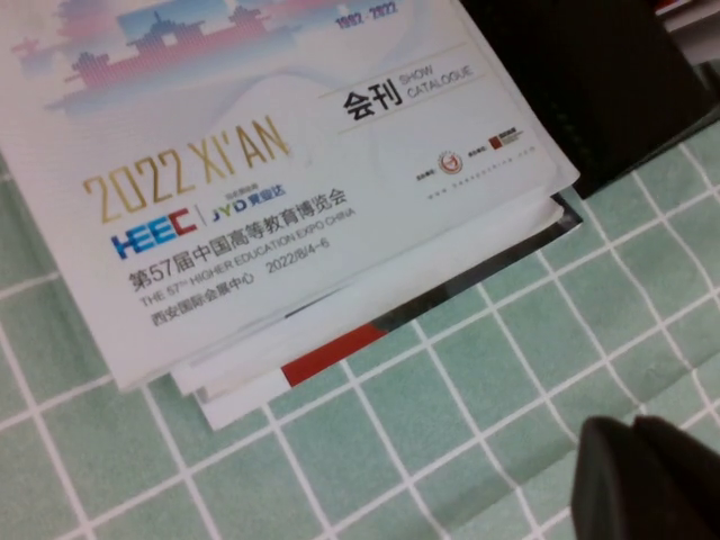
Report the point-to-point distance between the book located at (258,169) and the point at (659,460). 0.212 metres
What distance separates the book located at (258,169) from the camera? 0.279 metres
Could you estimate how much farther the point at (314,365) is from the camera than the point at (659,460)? 0.197 metres
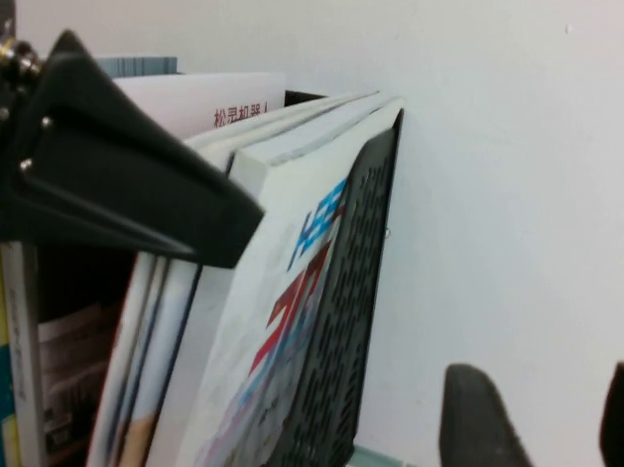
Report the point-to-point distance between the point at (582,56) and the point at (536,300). 0.162 metres
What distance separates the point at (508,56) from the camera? 0.381 metres
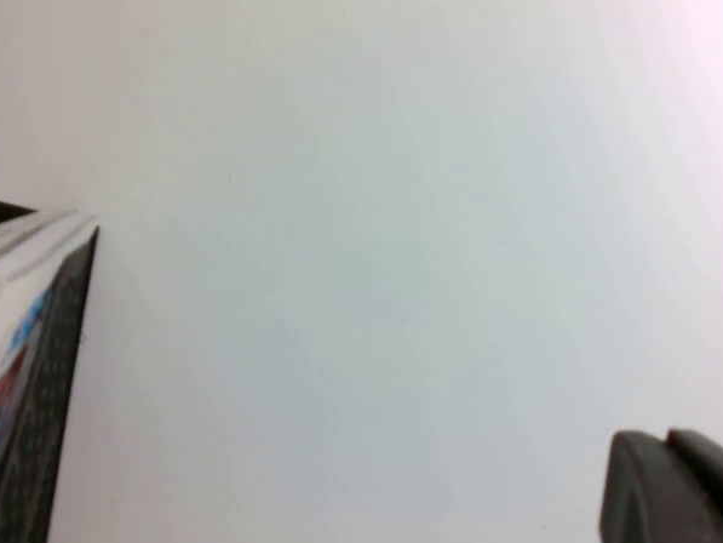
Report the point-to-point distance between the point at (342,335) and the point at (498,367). 0.111 metres
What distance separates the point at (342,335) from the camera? 0.483 metres
